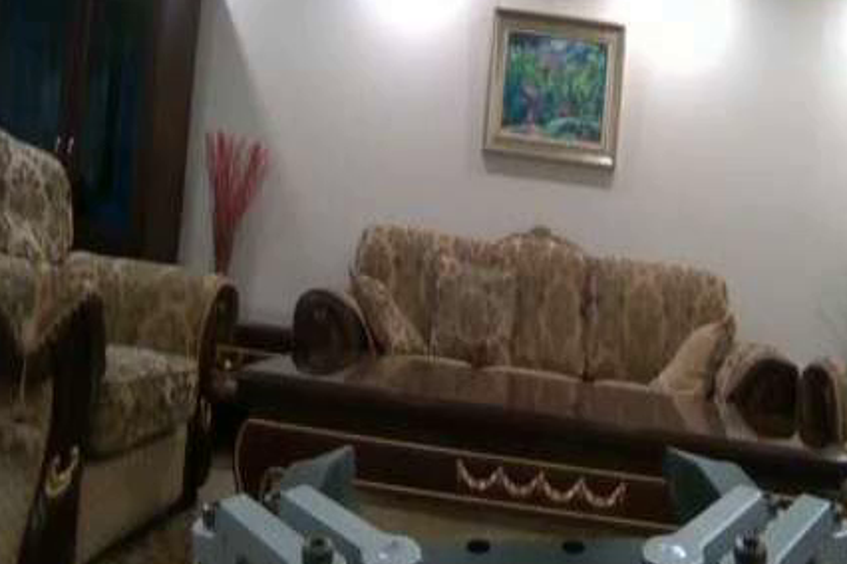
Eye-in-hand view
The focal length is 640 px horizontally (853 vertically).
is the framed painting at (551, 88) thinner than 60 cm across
no

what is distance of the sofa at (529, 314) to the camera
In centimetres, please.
341.3 cm, roughly.

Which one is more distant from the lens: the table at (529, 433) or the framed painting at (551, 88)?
The framed painting, by depth.

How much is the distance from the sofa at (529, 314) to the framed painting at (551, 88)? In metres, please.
I'd say 1.054 m.

